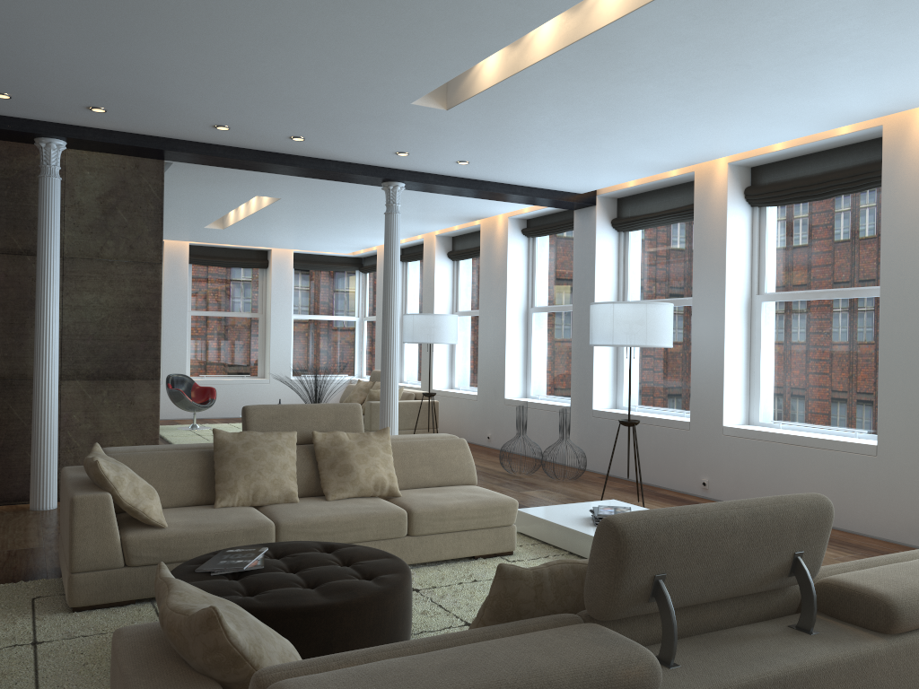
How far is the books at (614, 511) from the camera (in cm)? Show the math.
Endpoints: (593, 510), (631, 510)
Real span: about 25.1 cm
Span in pixels = 631 - 593 = 38 px
Focal length: about 800 px
Depth = focal length * real span / span in pixels = 800 * 25.1 / 38 = 528.4 cm
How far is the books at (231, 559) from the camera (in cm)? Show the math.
Endpoints: (195, 569), (263, 560)
Real span: about 30.4 cm
Span in pixels = sqrt((263 - 195)^2 + (569 - 560)^2) = 69 px
Depth = focal length * real span / span in pixels = 800 * 30.4 / 69 = 352.5 cm
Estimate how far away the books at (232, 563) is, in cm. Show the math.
Endpoints: (204, 564), (264, 556)
Real span: about 26.6 cm
Span in pixels = sqrt((264 - 204)^2 + (564 - 556)^2) = 61 px
Depth = focal length * real span / span in pixels = 800 * 26.6 / 61 = 348.9 cm
